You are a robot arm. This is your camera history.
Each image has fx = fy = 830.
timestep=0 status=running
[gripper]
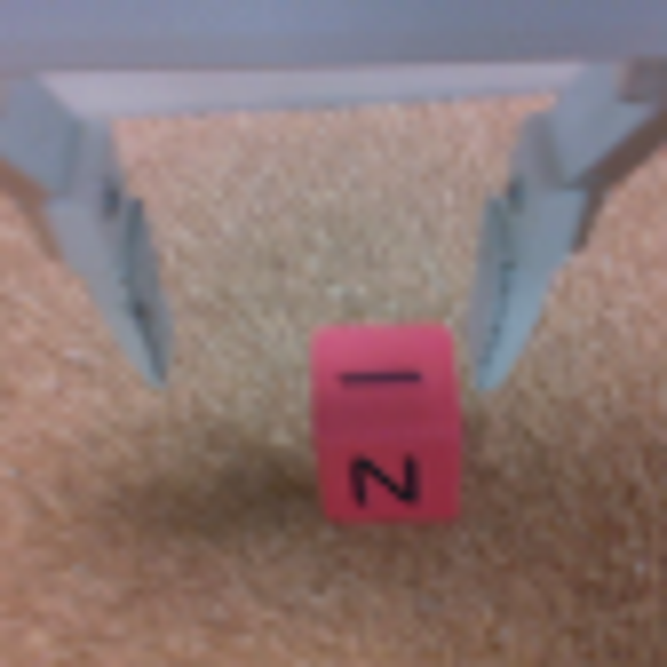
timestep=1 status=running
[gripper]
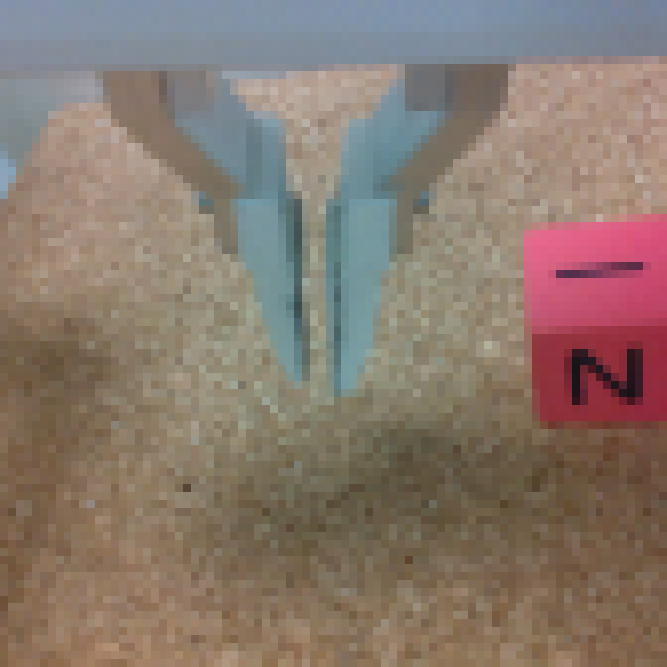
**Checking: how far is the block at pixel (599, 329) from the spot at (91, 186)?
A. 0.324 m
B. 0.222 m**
B

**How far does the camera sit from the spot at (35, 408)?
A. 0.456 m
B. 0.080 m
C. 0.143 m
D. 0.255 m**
D

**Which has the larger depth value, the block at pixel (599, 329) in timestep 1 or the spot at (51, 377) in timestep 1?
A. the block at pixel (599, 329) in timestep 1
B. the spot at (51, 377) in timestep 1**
B

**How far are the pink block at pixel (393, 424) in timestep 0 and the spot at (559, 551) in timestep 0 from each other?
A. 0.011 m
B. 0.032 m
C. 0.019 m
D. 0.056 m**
D

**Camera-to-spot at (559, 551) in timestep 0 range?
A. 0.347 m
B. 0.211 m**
B

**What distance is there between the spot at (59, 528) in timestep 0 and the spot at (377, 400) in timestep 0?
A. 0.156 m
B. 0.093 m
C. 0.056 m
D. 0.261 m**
B

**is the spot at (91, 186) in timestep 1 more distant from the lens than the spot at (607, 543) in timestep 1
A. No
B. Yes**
B

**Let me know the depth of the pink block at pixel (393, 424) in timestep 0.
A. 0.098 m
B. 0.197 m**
B

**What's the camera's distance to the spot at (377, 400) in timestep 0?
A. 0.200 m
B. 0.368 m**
A

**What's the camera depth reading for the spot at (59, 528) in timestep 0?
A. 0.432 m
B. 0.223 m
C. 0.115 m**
B

